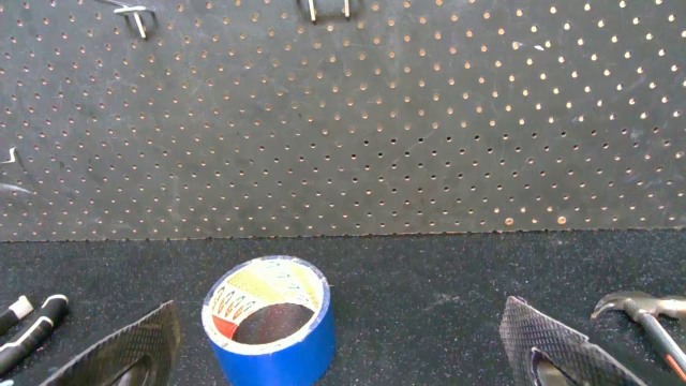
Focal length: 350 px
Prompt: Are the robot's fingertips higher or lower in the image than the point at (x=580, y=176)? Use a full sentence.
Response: In the image, the robot's fingertips appear lower than the point at (x=580, y=176).

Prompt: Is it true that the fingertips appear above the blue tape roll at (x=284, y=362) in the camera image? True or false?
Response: True.

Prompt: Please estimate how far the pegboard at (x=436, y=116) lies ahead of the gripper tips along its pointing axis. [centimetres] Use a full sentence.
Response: In the pointing direction, the distance still to close between the jaws and the pegboard at (x=436, y=116) is 24.1 cm.

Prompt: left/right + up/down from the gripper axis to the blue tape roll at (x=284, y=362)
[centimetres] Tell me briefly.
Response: It's 3.6 cm left and 11.9 cm down.

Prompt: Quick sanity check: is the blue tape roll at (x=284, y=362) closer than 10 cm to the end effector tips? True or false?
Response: False.

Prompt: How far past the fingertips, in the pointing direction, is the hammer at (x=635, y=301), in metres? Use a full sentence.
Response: In the gripper's forward direction, the gap from the tips to the hammer at (x=635, y=301) measures 0.121 m.

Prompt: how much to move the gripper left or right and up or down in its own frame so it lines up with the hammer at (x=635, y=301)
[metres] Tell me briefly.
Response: The gripper should go 0.215 m right and 0.117 m down.

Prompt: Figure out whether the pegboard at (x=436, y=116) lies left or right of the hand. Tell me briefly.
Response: The pegboard at (x=436, y=116) is positioned to the gripper's right.

